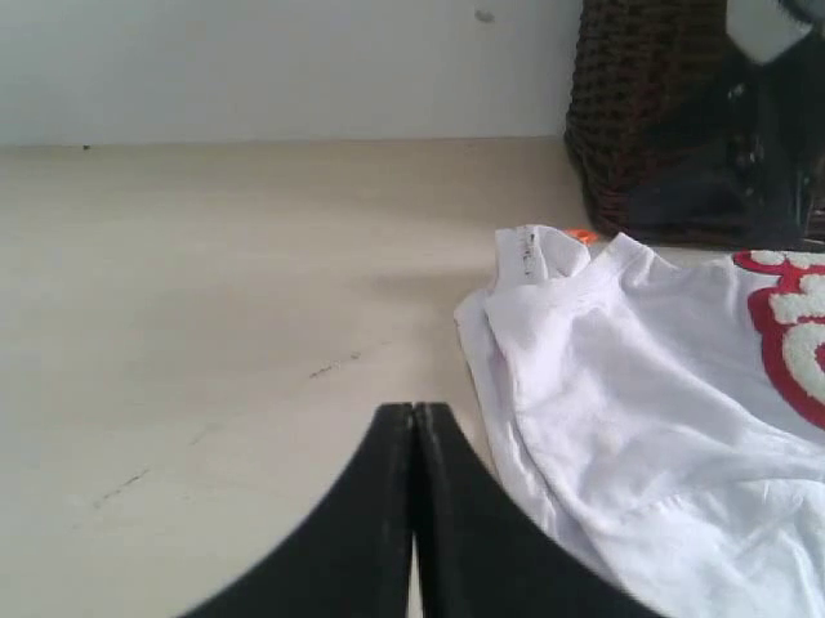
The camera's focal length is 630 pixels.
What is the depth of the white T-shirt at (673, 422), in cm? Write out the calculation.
Physical size ≈ 15.9 cm
Endpoints: (486, 422), (811, 422)
Size in the image = 811 - 486 = 325 px
Distance = focal length · physical size / size in the image = 630 · 15.9 / 325 = 30.8 cm
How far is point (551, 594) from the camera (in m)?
0.062
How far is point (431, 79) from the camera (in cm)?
64.4
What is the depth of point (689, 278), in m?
0.401
